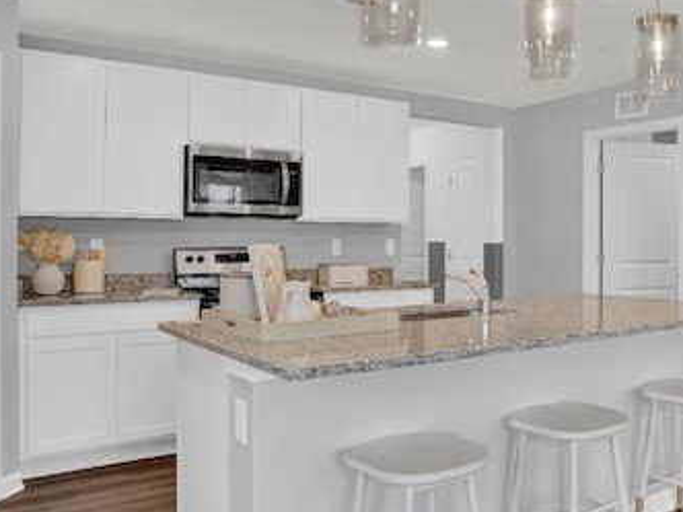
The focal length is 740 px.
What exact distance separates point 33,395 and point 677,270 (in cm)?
409

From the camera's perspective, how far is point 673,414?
10.4 feet

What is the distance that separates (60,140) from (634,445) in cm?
324

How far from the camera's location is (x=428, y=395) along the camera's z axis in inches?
94.9

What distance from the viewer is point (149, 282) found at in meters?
4.67

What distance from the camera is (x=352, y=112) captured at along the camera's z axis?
16.4ft

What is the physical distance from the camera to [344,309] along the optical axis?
2479 millimetres

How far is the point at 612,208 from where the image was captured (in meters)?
5.35

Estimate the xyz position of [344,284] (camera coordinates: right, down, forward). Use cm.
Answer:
(3, 19, 503)

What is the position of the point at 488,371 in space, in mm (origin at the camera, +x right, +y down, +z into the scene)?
(517, 401, 2551)

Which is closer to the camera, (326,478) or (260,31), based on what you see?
(326,478)

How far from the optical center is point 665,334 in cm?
307

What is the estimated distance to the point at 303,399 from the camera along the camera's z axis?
7.12 ft

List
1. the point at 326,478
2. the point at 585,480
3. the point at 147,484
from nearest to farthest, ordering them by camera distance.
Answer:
the point at 326,478 < the point at 585,480 < the point at 147,484

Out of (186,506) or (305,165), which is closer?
(186,506)

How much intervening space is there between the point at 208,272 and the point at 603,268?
9.41 feet

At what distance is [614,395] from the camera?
9.54 ft

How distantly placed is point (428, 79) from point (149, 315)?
2430mm

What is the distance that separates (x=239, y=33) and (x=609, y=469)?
2.85m

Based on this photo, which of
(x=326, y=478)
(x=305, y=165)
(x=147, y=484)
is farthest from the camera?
(x=305, y=165)

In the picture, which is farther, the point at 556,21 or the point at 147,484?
the point at 147,484

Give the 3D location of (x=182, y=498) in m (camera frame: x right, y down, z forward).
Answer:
(-0.53, 0.82, 2.64)

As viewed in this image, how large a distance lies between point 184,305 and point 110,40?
5.09ft
